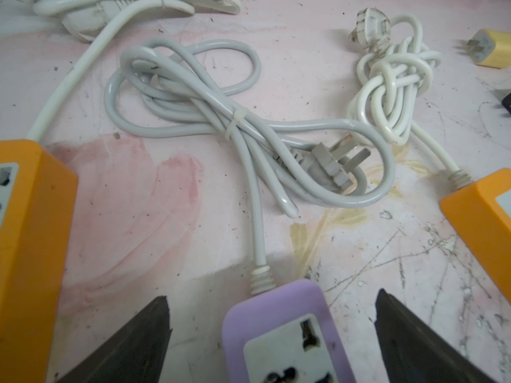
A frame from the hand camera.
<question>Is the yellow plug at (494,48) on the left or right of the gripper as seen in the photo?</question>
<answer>right</answer>
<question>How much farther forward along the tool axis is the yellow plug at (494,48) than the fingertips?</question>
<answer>24.3 cm</answer>
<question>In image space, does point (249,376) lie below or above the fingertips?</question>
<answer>below</answer>
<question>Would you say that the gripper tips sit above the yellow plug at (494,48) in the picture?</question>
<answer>no</answer>
